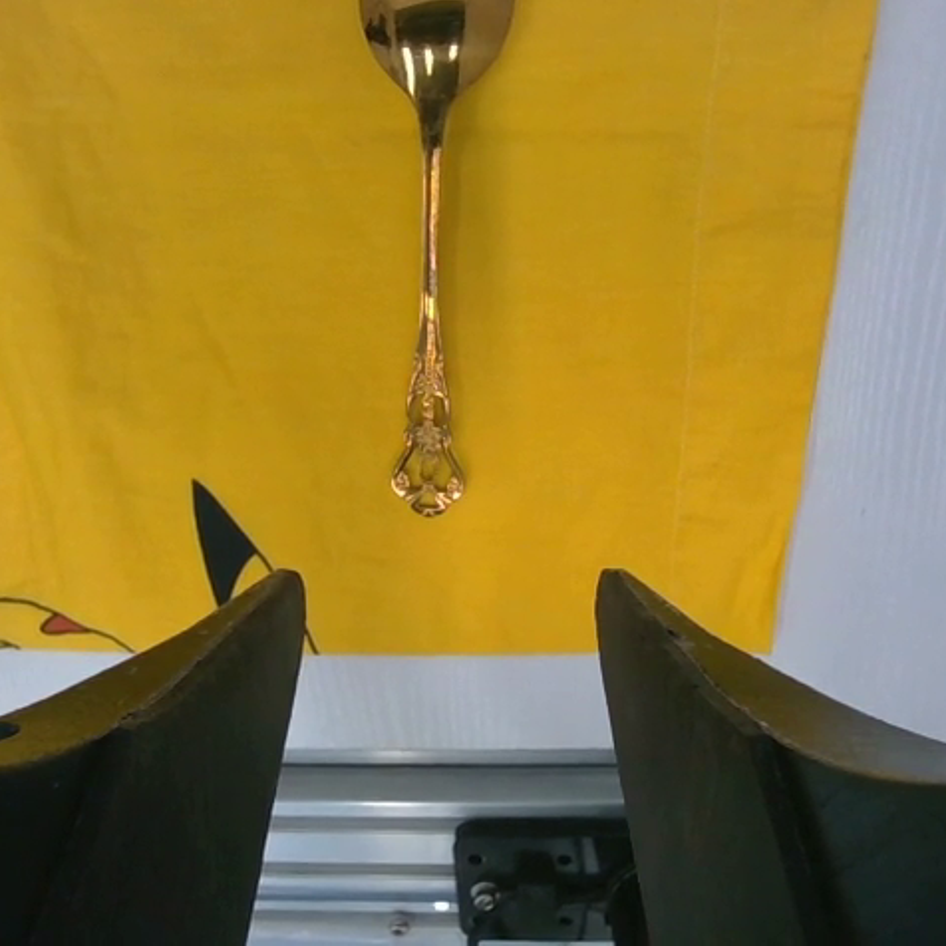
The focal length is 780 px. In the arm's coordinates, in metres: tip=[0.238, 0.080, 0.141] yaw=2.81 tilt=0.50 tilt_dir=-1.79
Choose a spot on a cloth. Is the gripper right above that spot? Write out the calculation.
Cloth: at (124, 231)
Going straight down, the gripper lands at: (473, 399)
Offset right in the picture ≈ -0.114 m
Offset up in the picture ≈ 0.054 m
Picture right, in the arm's axes = (cos(yaw), sin(yaw)) = (cos(2.81), sin(2.81)) = (-0.946, 0.326)
Picture up, in the arm's axes = (-sin(yaw), cos(yaw)) = (-0.326, -0.946)
Move = offset right × picture right + offset up × picture up = -0.114 × (-0.946, 0.326) + 0.054 × (-0.326, -0.946) = (0.090, -0.088) m
New position = tip + move = (0.238, 0.080) + (0.090, -0.088) = (0.328, -0.008) m
Distance to move = √(0.090² + (-0.088)²) = 0.126 m
Lined up (within 0.02 m)? 0.126 ≥ 0.02, so no
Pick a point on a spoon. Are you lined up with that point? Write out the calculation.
Spoon: at (434, 40)
Going straight down, the gripper lands at: (473, 399)
Offset right in the picture ≈ -0.012 m
Offset up in the picture ≈ 0.107 m
Picture right, in the arm's axes = (cos(yaw), sin(yaw)) = (cos(2.81), sin(2.81)) = (-0.946, 0.326)
Picture up, in the arm's axes = (-sin(yaw), cos(yaw)) = (-0.326, -0.946)
Move = offset right × picture right + offset up × picture up = -0.012 × (-0.946, 0.326) + 0.107 × (-0.326, -0.946) = (-0.024, -0.105) m
New position = tip + move = (0.238, 0.080) + (-0.024, -0.105) = (0.214, -0.025) m
Distance to move = √((-0.024)² + (-0.105)²) = 0.108 m
Lined up (within 0.02 m)? 0.108 ≥ 0.02, so no
